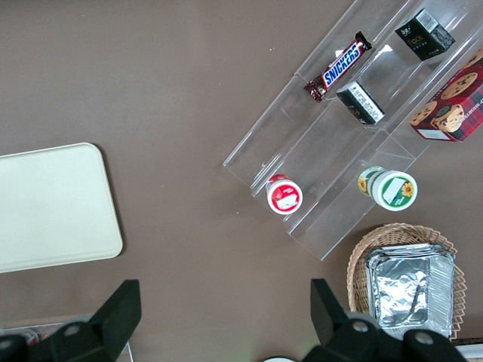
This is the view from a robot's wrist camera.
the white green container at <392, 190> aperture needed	2 in
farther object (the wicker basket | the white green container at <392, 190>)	the wicker basket
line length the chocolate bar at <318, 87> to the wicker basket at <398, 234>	14 in
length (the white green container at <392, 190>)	3 in
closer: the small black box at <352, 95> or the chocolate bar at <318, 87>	the small black box
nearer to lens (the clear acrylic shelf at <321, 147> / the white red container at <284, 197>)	the white red container
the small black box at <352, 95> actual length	3 in
